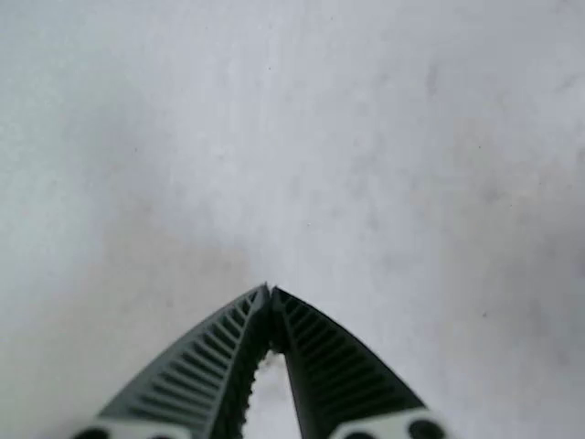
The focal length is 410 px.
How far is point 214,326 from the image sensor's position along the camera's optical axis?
10.8cm

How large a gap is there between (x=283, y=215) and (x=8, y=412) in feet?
0.475

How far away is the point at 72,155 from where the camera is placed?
0.194 metres

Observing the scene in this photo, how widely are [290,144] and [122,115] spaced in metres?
0.082

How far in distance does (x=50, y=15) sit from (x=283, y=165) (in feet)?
0.499

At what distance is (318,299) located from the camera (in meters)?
0.161

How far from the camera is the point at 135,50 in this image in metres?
0.199

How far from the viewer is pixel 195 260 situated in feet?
0.569

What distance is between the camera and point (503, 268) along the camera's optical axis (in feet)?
0.497

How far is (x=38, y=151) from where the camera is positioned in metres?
0.198

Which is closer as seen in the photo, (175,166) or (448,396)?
(448,396)

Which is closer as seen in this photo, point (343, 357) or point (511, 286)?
point (343, 357)

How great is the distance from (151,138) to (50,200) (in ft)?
0.181

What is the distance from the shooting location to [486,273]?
0.499 feet

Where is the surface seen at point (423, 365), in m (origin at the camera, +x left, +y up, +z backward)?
(-0.047, -0.053, -0.150)

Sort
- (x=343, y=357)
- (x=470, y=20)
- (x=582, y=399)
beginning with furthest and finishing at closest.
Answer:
1. (x=470, y=20)
2. (x=582, y=399)
3. (x=343, y=357)

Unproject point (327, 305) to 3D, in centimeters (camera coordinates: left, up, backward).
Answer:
(-1.3, -3.3, -16.0)

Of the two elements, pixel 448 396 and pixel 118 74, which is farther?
pixel 118 74

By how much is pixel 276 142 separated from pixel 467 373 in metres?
0.116

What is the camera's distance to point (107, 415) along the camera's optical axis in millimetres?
79

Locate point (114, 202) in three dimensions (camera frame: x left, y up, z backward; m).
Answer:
(0.080, 0.008, -0.185)

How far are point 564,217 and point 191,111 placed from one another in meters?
0.157

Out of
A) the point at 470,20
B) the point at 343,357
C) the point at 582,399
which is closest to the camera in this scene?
the point at 343,357
